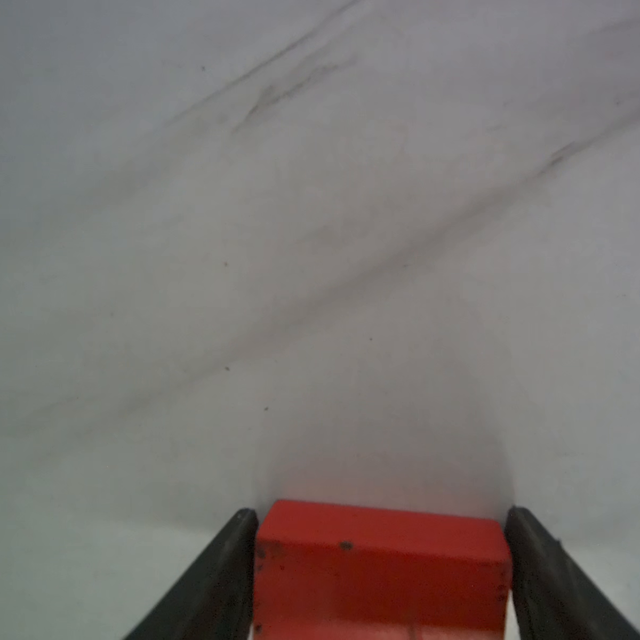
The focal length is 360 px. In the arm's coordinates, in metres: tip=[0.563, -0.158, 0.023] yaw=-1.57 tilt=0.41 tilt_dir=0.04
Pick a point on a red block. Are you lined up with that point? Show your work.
Red block: pixel (380, 566)
Where the gripper would land: (375, 524)
Offset right in the picture ≈ 0.001 m
Offset up in the picture ≈ 0.002 m
Picture right, in the arm's axes = (cos(yaw), sin(yaw)) = (cos(-1.57), sin(-1.57)) = (0.001, -1.000)
Picture up, in the arm's axes = (-sin(yaw), cos(yaw)) = (1.000, 0.001)
Move = offset right * picture right + offset up * picture up = 0.001 * (0.001, -1.000) + 0.002 * (1.000, 0.001) = (0.002, -0.001) m
New position = tip + move = (0.563, -0.158) + (0.002, -0.001) = (0.565, -0.159) m
Distance to move = sqrt(0.002^2 + (-0.001)^2) = 0.002 m
Lined up (within 0.02 m)? 0.002 < 0.02, so yes
